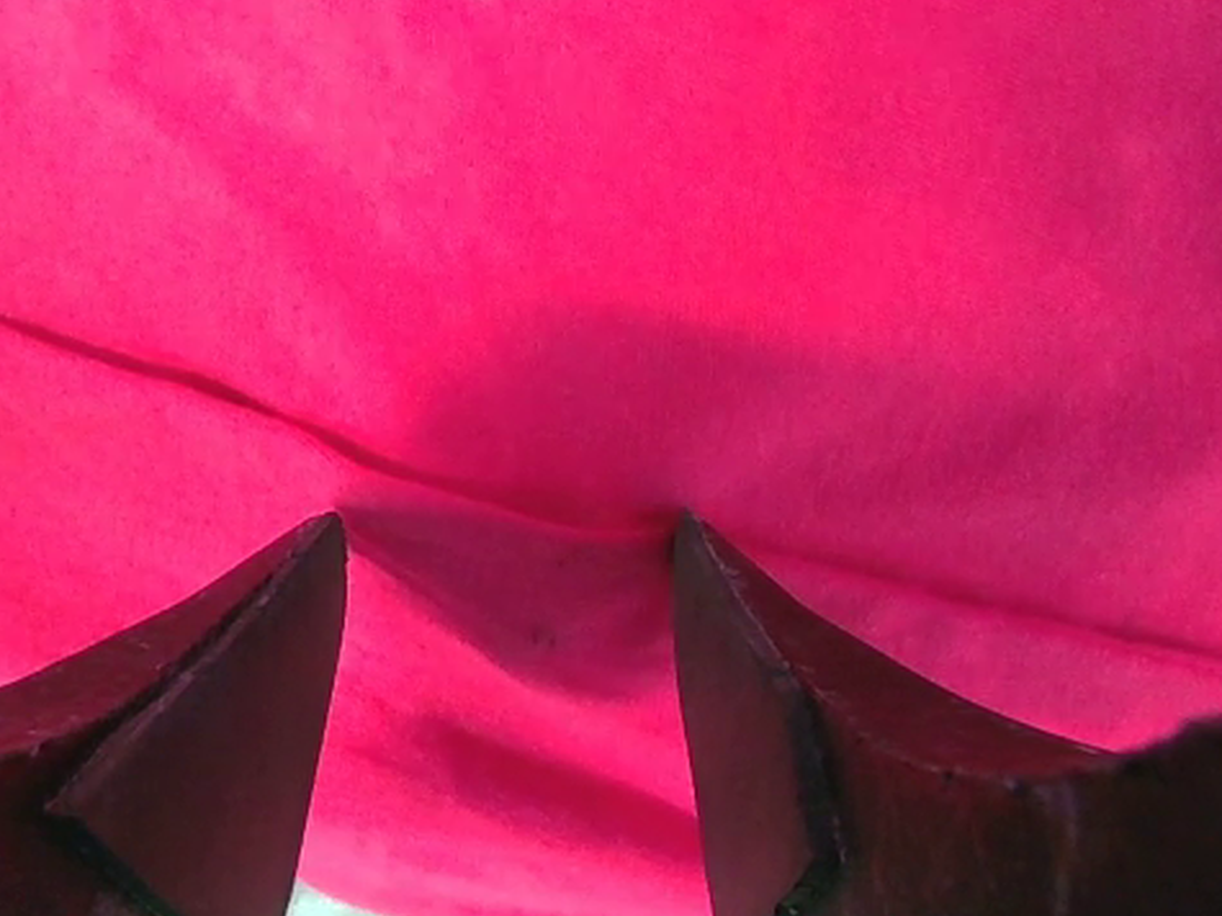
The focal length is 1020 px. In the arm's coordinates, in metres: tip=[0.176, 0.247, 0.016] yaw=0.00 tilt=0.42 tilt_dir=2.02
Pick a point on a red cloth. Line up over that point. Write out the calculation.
Red cloth: at (505, 186)
Where the gripper would land: (513, 521)
Error right in the image ≈ 0.000 m
Error up in the image ≈ 0.051 m
Image right, in the arm's axes = (cos(yaw), sin(yaw)) = (cos(0.00), sin(0.00)) = (1.000, 0.000)
Image up, in the arm's axes = (-sin(yaw), cos(yaw)) = (0.000, 1.000)
Move = error right · image right + error up · image up = 0.000 · (1.000, 0.000) + 0.051 · (0.000, 1.000) = (0.000, 0.051) m
Goal = tip + move = (0.176, 0.247) + (0.000, 0.051) = (0.176, 0.298) m
Distance to move = √(0.000² + 0.051²) = 0.051 m
Lined up already (within 0.02 m)? 0.051 ≥ 0.02, so no
